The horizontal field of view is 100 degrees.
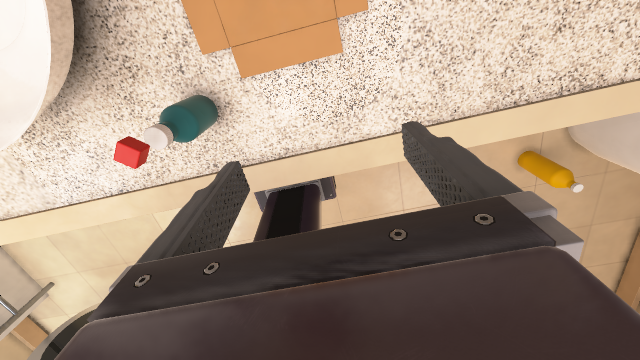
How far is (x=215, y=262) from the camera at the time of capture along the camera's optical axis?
7.5cm

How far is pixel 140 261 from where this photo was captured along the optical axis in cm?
10.3

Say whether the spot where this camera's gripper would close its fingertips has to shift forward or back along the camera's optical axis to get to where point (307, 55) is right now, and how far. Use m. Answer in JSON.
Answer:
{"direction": "forward", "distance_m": 0.264}

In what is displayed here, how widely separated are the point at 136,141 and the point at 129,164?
2.8 centimetres

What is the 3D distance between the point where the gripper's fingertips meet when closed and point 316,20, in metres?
0.337

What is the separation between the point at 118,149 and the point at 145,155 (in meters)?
0.026

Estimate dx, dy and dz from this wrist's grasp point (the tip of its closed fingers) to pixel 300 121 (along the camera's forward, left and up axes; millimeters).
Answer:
(323, 38, 96)

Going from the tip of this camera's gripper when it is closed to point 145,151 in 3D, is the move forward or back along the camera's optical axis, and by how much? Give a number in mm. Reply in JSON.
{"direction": "forward", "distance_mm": 129}

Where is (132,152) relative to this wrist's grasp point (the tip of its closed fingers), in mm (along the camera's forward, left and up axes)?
(117, 212, 16)

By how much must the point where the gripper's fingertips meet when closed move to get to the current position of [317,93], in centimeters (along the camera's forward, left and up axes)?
(30.0, 0.5, 14.1)

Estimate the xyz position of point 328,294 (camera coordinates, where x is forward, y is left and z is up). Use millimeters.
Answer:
(56, -2, -24)

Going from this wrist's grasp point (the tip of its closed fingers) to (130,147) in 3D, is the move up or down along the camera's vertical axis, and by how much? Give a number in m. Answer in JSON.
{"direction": "up", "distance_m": 0.022}

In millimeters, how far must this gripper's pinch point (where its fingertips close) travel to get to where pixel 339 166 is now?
357

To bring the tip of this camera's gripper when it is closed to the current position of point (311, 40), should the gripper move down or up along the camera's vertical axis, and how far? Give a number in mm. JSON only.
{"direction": "up", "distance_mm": 213}

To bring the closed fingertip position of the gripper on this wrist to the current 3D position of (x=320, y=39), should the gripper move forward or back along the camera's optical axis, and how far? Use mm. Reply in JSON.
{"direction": "forward", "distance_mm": 253}

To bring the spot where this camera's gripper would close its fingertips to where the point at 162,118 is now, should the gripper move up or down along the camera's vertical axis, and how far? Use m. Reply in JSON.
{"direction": "up", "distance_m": 0.075}

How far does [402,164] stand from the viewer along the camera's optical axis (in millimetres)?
1509

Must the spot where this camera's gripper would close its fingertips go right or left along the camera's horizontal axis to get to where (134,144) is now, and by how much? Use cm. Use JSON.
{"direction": "left", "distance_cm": 21.3}

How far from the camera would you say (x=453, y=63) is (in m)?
0.461

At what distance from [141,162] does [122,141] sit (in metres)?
0.030
